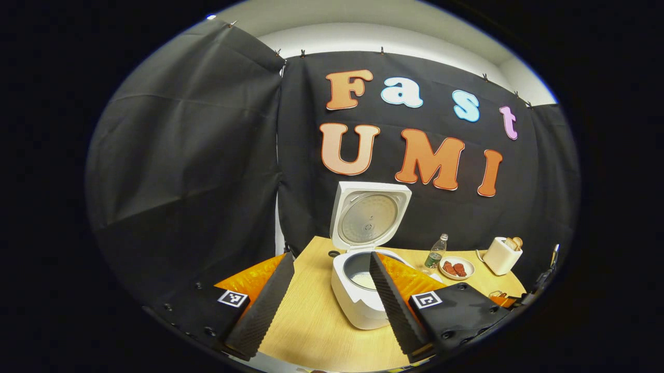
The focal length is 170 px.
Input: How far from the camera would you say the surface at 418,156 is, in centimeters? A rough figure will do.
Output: ~74 cm
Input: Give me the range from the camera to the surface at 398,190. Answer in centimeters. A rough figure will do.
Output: ~44 cm
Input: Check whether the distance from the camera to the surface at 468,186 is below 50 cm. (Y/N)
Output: N
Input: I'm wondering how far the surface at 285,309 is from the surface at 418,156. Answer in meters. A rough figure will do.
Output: ~0.92 m
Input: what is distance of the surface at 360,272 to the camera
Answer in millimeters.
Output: ~509 mm
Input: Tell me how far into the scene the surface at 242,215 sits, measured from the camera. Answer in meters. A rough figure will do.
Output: ~0.74 m
